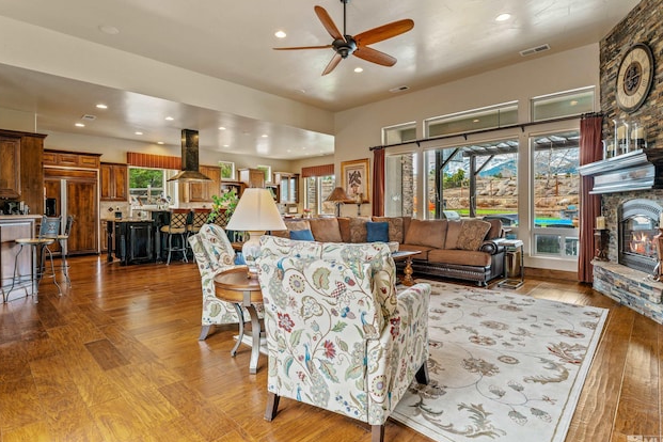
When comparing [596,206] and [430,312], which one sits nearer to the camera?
[430,312]

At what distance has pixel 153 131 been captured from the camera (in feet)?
25.1

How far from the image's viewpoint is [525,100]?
5.50 metres

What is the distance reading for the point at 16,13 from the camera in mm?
3769

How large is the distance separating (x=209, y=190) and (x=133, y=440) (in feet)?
30.1

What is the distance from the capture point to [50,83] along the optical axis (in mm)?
4539

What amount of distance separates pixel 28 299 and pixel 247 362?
355cm

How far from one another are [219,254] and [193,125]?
193 inches

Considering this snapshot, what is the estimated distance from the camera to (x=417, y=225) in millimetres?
6111

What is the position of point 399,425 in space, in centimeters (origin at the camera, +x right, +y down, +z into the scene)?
(35, 104, 174)

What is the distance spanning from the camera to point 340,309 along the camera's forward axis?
4.89 ft

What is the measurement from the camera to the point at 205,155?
10366mm

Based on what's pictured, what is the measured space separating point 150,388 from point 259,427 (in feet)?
2.80

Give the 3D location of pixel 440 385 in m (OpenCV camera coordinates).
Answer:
(0.67, 1.01, 2.10)

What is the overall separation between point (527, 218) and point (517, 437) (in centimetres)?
478

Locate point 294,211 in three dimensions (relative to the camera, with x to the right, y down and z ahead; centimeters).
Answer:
(-138, -34, 1257)

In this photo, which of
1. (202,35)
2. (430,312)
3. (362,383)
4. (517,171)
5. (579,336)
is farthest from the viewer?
(517,171)

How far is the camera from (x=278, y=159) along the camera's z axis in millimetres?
12396

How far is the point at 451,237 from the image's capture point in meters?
5.58

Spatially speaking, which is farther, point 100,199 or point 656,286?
point 100,199

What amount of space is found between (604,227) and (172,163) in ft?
32.1

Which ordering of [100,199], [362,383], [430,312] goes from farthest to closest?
1. [100,199]
2. [430,312]
3. [362,383]

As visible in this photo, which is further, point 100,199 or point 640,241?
point 100,199
